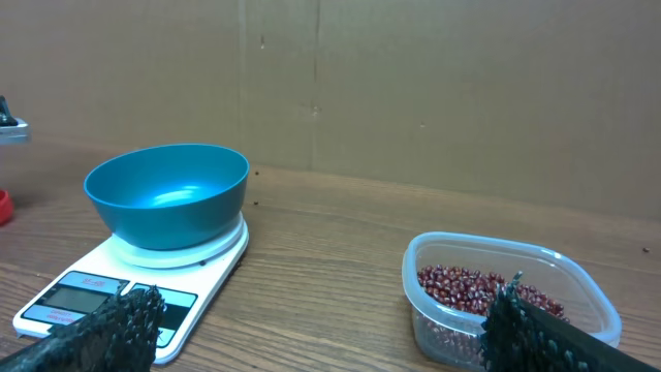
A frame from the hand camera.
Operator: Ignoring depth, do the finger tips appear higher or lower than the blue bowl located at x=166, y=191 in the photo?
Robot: lower
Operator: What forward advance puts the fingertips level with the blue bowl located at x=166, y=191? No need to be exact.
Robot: 32 centimetres
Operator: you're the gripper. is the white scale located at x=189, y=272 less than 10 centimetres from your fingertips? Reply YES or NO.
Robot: NO
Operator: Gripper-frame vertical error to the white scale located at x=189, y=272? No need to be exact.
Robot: 15 centimetres down
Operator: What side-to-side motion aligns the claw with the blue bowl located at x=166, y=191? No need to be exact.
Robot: 21 centimetres left
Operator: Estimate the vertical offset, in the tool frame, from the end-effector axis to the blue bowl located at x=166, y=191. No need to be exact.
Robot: 12 centimetres down
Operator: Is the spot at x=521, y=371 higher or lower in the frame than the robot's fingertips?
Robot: lower
